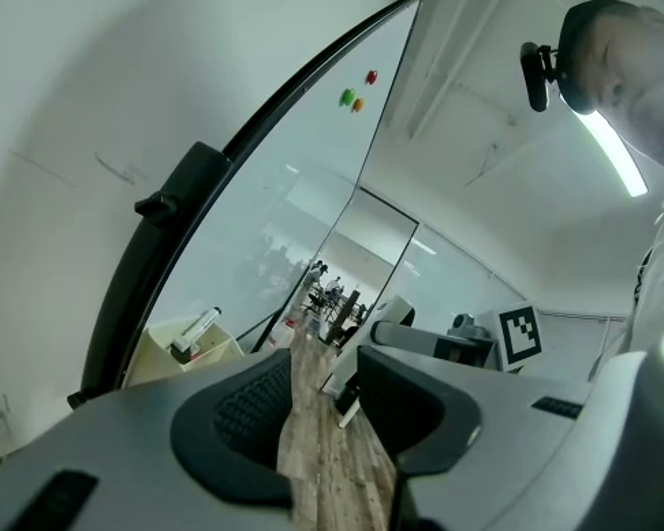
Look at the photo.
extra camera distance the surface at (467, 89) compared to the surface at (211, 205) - 1.3 metres
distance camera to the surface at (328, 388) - 2.2 metres
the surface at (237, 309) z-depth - 0.4 metres
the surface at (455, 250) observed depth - 2.2 metres
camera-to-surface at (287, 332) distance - 2.1 metres
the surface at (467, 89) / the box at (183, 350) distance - 2.7 metres
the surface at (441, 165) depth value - 2.3 metres
